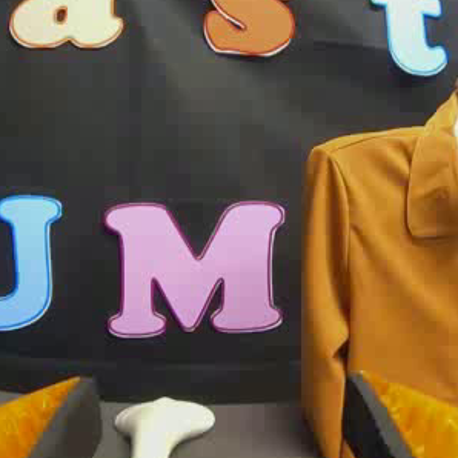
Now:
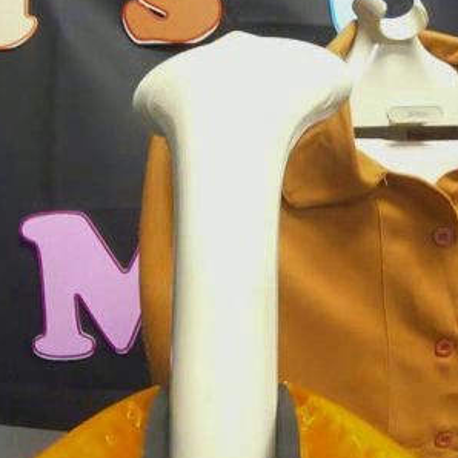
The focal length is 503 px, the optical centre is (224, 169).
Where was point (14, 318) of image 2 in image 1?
[93, 301]
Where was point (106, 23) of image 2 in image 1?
[187, 30]
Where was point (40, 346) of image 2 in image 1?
[116, 325]
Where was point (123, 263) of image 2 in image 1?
[197, 251]
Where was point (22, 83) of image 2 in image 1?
[106, 81]
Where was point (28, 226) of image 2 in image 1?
[112, 216]
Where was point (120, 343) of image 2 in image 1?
[189, 322]
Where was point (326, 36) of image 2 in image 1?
[379, 57]
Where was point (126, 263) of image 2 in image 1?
[200, 251]
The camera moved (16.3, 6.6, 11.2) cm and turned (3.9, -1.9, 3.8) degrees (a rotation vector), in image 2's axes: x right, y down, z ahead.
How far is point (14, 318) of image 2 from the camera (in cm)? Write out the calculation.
In image 1: (93, 301)
Lens distortion: too large to triangulate
Estimated depth ≈ 79.4 cm
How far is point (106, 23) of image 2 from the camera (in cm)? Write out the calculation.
In image 1: (187, 30)
Lens distortion: too large to triangulate
Estimated depth ≈ 91.0 cm
